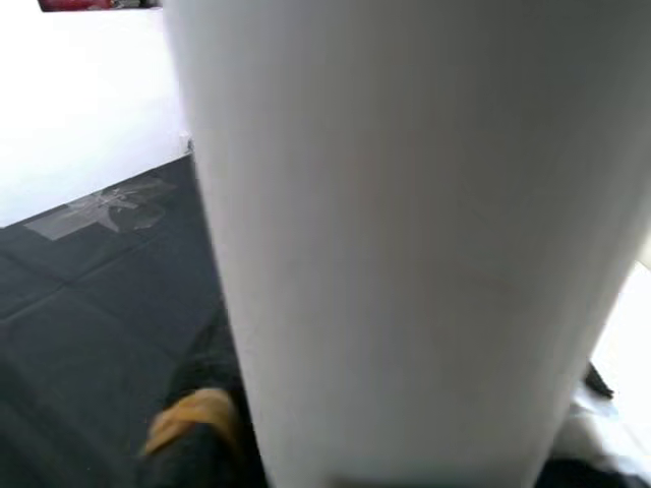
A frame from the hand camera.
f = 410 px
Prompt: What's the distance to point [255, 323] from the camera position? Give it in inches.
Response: around 2.4 inches

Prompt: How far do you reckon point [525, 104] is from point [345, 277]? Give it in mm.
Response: around 28 millimetres

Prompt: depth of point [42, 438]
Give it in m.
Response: around 0.219 metres

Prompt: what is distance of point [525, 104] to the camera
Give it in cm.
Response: around 4.5 centimetres

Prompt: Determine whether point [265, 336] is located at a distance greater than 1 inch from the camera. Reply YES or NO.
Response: YES

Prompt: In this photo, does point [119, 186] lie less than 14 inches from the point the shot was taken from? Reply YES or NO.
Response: NO

